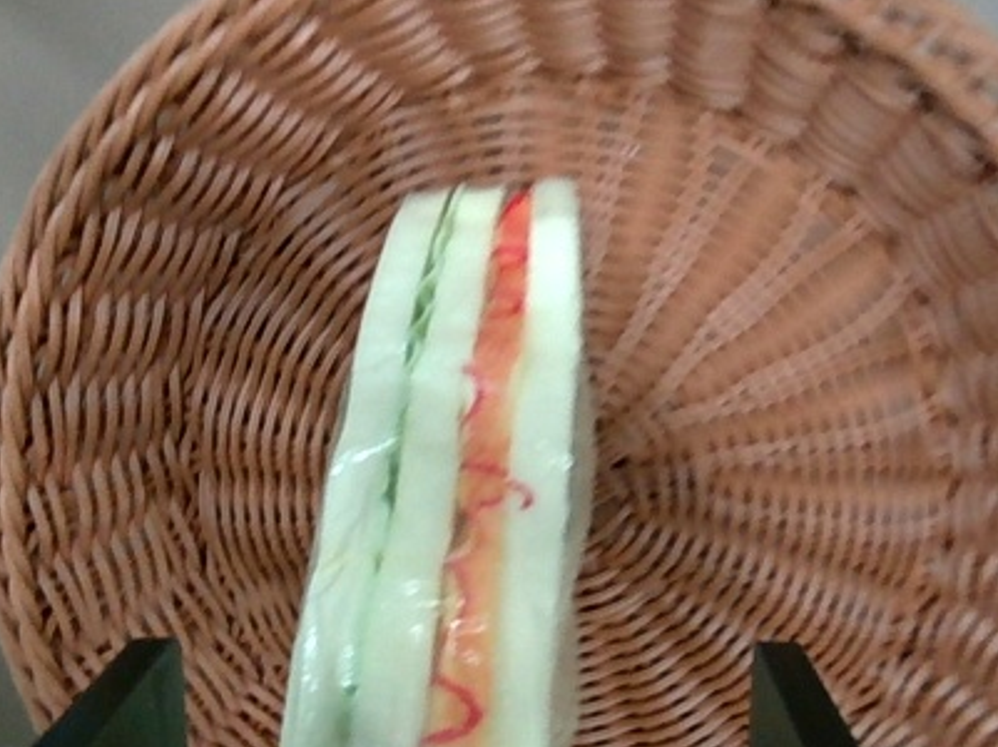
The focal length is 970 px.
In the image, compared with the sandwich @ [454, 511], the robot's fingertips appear lower.
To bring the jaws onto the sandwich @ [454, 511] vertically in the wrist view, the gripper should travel 15 mm up.
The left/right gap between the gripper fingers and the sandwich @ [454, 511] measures 6 mm left.
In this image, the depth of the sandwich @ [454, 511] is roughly 190 mm.
